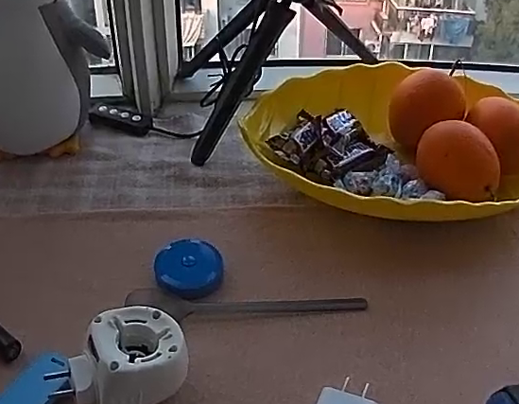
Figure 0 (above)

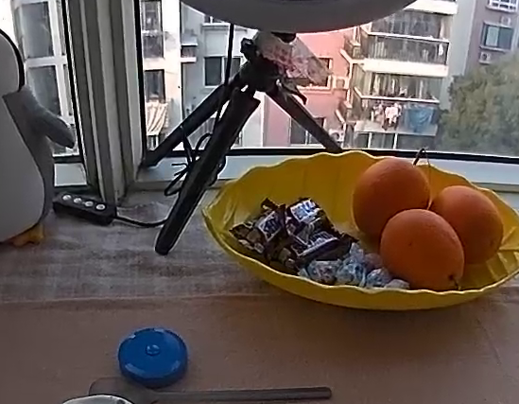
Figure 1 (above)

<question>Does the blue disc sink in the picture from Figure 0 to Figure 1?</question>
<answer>Yes</answer>
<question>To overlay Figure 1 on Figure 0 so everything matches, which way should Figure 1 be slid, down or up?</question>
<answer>Up</answer>
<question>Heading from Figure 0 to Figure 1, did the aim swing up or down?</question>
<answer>Up</answer>
